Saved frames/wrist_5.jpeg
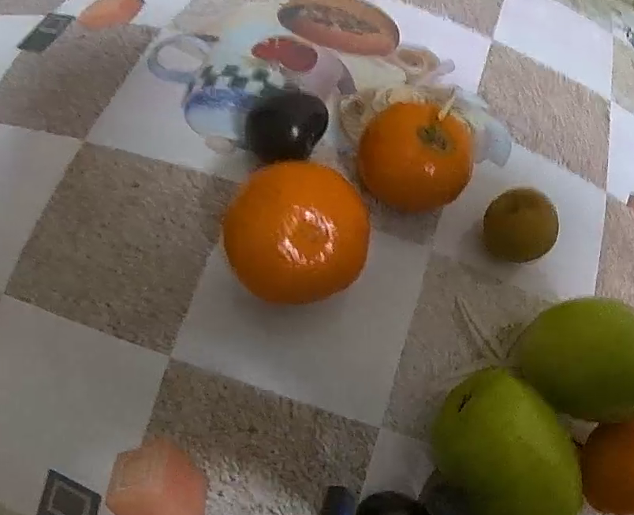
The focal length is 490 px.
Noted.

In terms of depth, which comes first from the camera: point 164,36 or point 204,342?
Point 204,342.
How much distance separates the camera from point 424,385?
14.3 cm.
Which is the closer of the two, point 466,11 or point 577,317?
Point 577,317.
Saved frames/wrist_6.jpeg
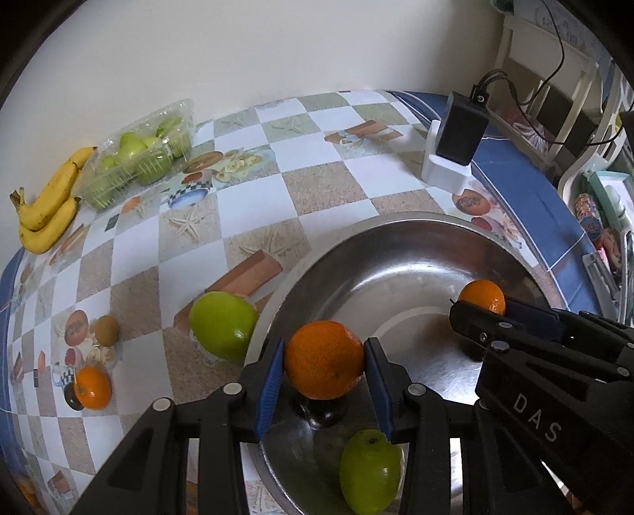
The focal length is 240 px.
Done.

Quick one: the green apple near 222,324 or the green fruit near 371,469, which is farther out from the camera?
The green apple.
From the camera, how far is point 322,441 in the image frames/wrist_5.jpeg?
13.4 cm.
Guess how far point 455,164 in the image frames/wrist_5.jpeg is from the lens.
14.4 cm.
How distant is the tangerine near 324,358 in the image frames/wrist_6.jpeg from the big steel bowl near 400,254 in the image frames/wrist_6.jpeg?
10.5 cm.
